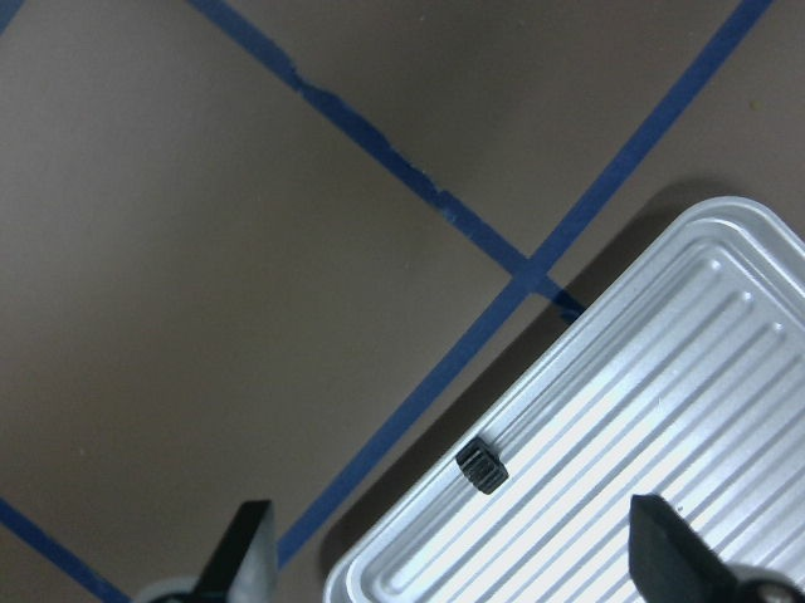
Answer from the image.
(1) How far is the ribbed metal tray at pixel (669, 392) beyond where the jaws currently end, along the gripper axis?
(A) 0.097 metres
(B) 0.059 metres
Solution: (A)
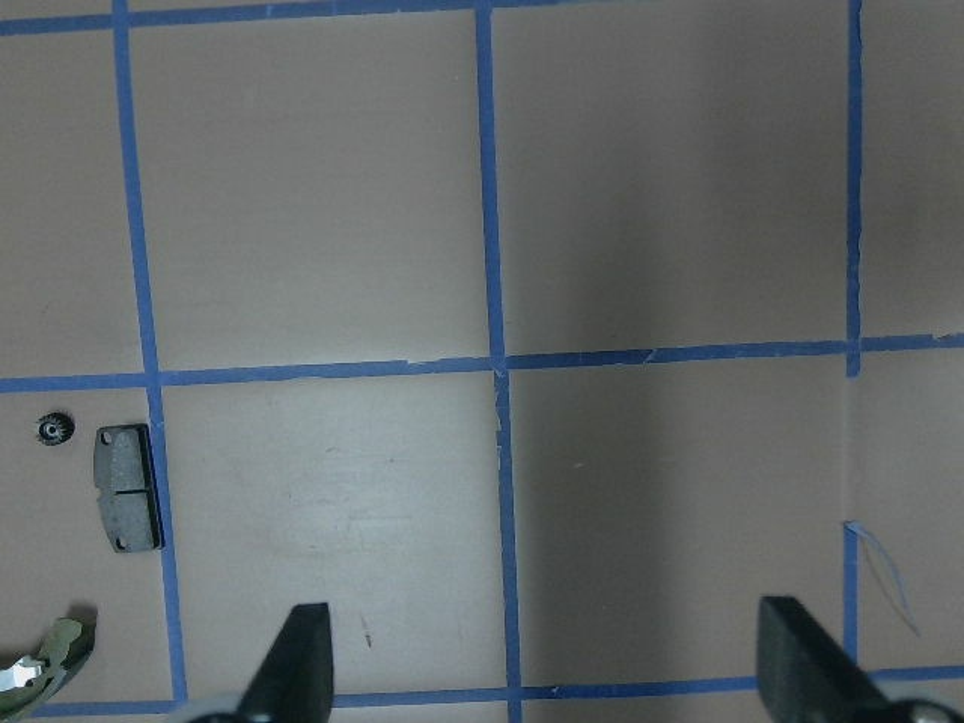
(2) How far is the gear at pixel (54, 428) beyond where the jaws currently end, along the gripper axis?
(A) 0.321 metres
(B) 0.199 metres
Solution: (A)
